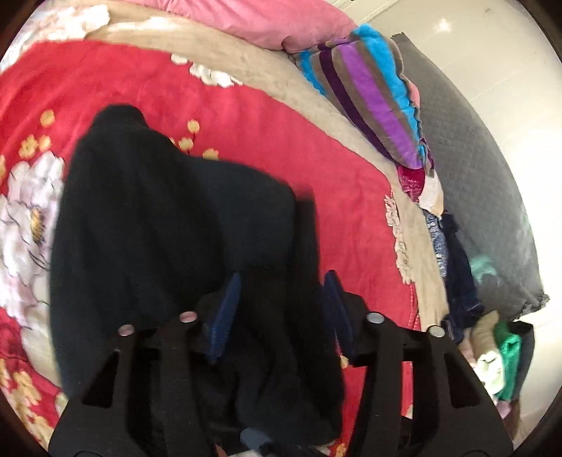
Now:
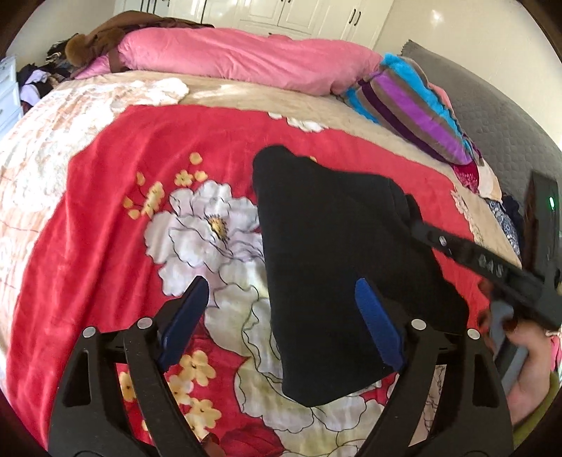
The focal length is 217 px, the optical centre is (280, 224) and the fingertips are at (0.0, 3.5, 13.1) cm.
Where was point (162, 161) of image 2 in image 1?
[18, 122]
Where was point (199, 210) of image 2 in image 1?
[26, 196]
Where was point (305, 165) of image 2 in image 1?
[137, 145]
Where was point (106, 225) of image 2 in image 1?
out of view
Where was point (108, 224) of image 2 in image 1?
out of view
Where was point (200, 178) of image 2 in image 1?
[42, 147]
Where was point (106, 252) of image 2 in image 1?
out of view
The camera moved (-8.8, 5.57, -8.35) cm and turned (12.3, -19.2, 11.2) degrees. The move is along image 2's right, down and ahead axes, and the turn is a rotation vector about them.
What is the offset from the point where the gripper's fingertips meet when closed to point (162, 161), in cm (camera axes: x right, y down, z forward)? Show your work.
In image 1: (18, 122)
Lens distortion: too large to triangulate
Estimated depth ≈ 24.1 cm
Right of the camera ≈ -15.3 cm
Down from the camera ≈ -8.0 cm
Offset = (right, down, depth) - fingertips = (-15.3, -8.0, 24.1) - (0.0, 3.5, 13.1) = (-15.3, -11.5, 11.0) cm
Between the fingers? no
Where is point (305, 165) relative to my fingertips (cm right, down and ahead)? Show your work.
In image 1: (137, 145)
Lens distortion: too large to triangulate
Estimated depth ≈ 22.6 cm
Right of the camera ≈ 2.6 cm
Down from the camera ≈ -6.3 cm
Offset = (right, down, depth) - fingertips = (2.6, -6.3, 22.6) - (0.0, 3.5, 13.1) = (2.6, -9.8, 9.5) cm
Between the fingers? no
